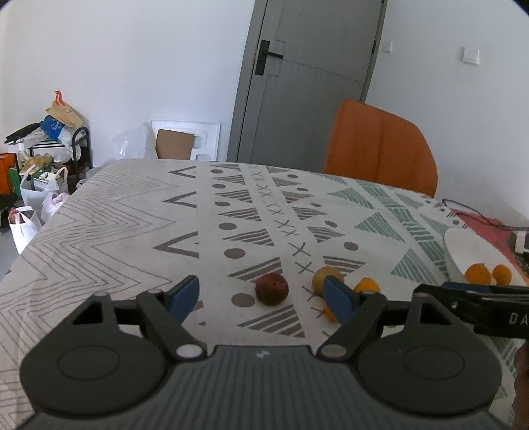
Width of the small dark brown-red fruit please. Measure in inches. Leave out the unit.
=> 1.0
Which one is less deep in the scene, the small dark brown-red fruit or the patterned cloth?
=> small dark brown-red fruit
What's the distance between the white plate near (465, 248) and the small dark brown-red fruit near (270, 287) (inches)? Leave out the unit.
=> 12.8
